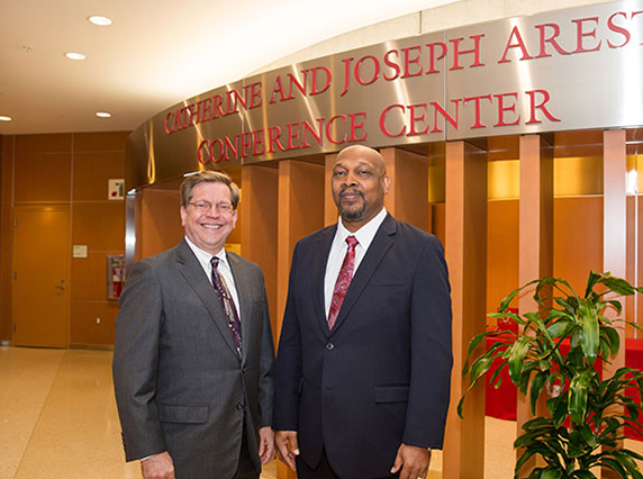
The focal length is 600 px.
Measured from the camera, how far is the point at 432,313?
187 centimetres

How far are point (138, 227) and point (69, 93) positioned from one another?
186cm

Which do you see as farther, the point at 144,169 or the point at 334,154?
the point at 144,169

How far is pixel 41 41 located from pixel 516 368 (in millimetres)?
4978

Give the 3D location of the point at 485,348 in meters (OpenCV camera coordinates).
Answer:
(0.97, 0.64, 3.52)

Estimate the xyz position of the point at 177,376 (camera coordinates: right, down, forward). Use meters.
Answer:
(-0.48, 0.45, 1.97)

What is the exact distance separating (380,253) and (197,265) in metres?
0.63

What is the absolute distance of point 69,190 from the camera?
9354mm

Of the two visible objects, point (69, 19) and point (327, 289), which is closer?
point (327, 289)

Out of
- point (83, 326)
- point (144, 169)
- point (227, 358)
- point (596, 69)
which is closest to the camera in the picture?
point (227, 358)

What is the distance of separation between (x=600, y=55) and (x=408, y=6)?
1767mm

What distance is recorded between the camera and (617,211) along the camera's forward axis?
9.60ft

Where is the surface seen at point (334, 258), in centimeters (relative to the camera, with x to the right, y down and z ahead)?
(5, 7, 210)

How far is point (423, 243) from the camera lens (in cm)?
195

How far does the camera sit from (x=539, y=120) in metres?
2.99

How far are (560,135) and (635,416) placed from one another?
1428mm

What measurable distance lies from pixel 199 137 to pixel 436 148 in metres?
2.11

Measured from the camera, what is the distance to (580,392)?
7.56 feet

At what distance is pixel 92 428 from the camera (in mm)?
5152

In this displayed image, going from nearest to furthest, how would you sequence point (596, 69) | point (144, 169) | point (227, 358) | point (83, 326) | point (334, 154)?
point (227, 358)
point (596, 69)
point (334, 154)
point (144, 169)
point (83, 326)

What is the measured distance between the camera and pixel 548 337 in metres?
2.45

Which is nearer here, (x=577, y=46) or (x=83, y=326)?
(x=577, y=46)

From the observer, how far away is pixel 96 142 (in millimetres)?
9275
